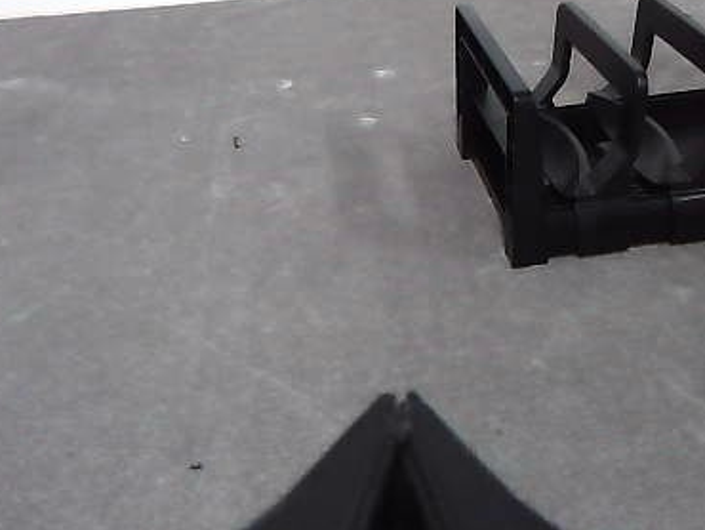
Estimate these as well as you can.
<question>the depth at pixel <191, 220>?</question>
<answer>~43.0 cm</answer>
<question>How much distance lies between pixel <471, 374> and pixel <201, 252>, point to point?</question>
<answer>~15.0 cm</answer>
<question>Which is farther out, pixel <132, 86> or pixel <509, 302>?</question>
<answer>pixel <132, 86></answer>
<question>Depth check: which is nearer the camera, pixel <471, 374> or pixel <654, 25>?</question>
<answer>pixel <471, 374></answer>
